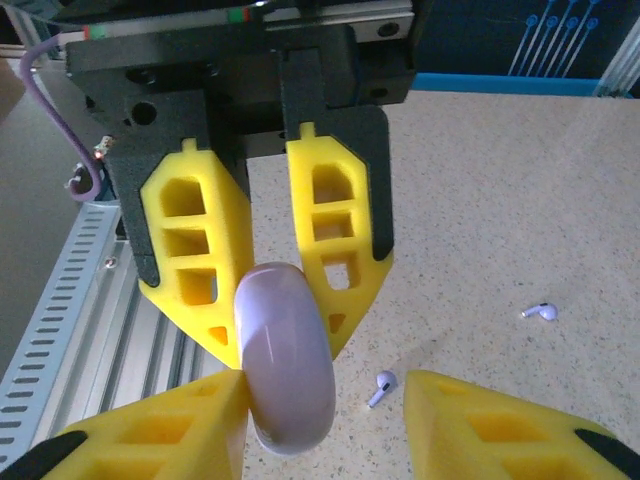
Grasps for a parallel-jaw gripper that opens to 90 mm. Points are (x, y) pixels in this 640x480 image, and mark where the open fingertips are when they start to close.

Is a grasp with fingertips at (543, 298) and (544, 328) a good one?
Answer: Yes

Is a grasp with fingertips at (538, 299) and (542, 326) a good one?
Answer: Yes

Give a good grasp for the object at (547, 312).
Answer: [[538, 298], [542, 327]]

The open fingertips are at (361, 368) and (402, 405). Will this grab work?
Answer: Yes

